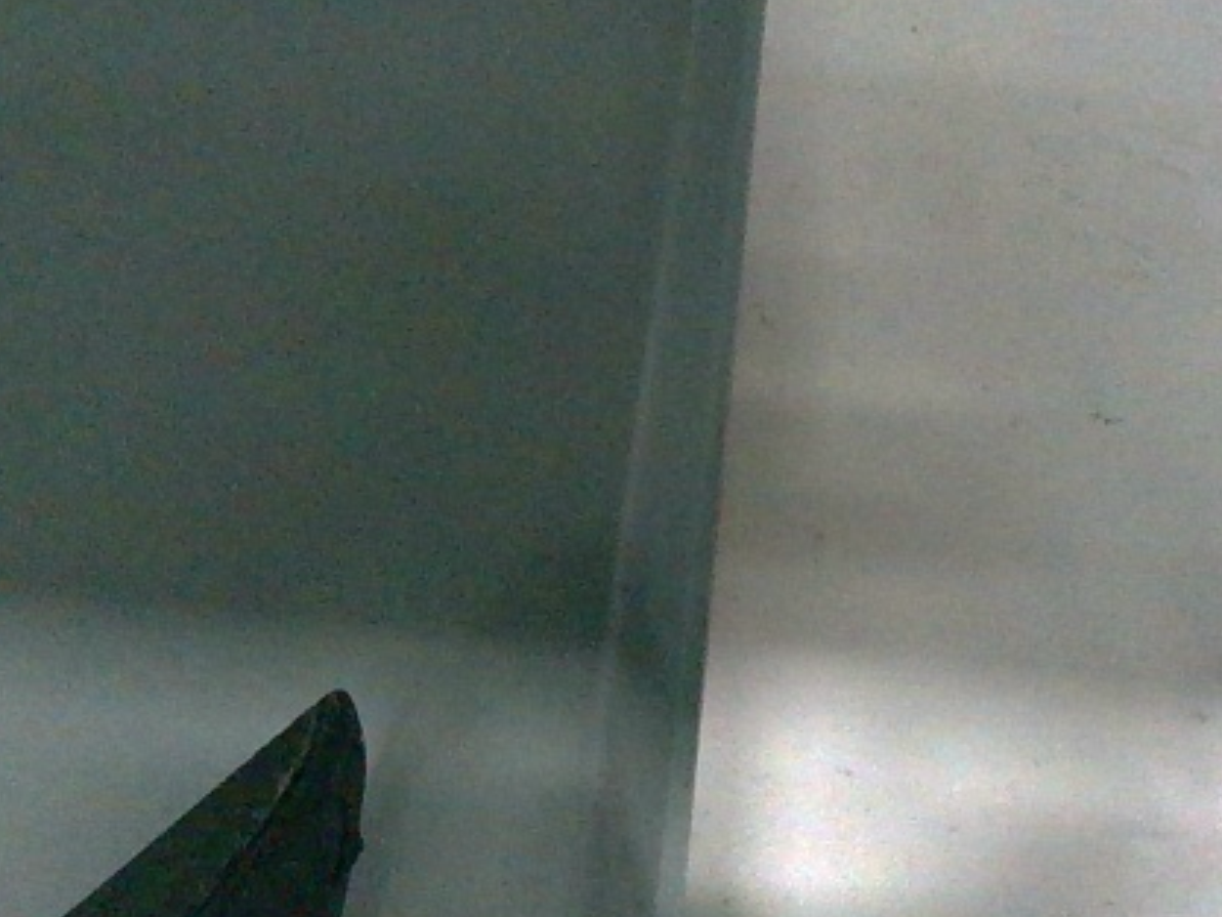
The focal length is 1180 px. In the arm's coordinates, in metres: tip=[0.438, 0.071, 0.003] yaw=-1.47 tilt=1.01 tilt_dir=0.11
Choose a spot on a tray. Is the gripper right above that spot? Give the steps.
Tray: pixel (262, 104)
Where the gripper would land: (826, 750)
Error right in the picture: about -0.070 m
Error up in the picture: about 0.078 m
Picture right, in the arm's axes = (cos(yaw), sin(yaw)) = (cos(-1.47), sin(-1.47)) = (0.101, -0.995)
Picture up, in the arm's axes = (-sin(yaw), cos(yaw)) = (0.995, 0.101)
Move = error right * picture right + error up * picture up = -0.070 * (0.101, -0.995) + 0.078 * (0.995, 0.101) = (0.071, 0.078) m
Target = tip + move = (0.438, 0.071) + (0.071, 0.078) = (0.509, 0.149) m
Length of the move = sqrt(0.071^2 + 0.078^2) = 0.105 m
Lined up (within 0.02 m)? 0.105 >= 0.02, so no
